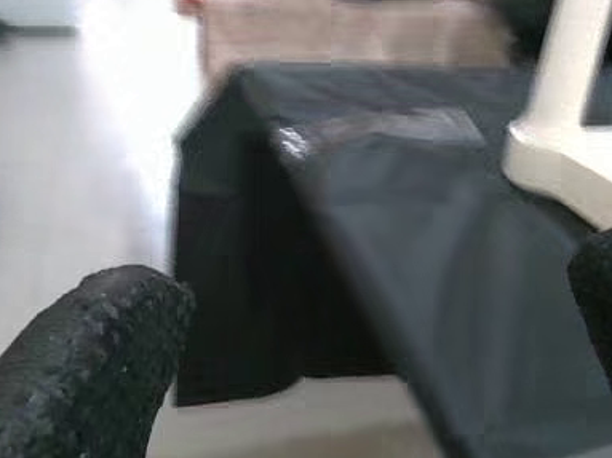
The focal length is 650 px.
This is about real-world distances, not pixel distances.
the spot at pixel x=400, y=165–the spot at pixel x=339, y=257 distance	5.4 inches.
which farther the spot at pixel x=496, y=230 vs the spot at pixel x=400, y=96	The spot at pixel x=400, y=96.
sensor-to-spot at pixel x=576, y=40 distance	15.9 inches.
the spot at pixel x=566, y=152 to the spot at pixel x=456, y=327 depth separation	4.6 inches.
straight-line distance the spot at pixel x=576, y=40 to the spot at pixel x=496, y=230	5.0 inches.
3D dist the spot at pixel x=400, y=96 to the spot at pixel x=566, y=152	9.4 inches.
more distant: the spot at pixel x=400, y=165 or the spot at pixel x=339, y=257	The spot at pixel x=400, y=165.
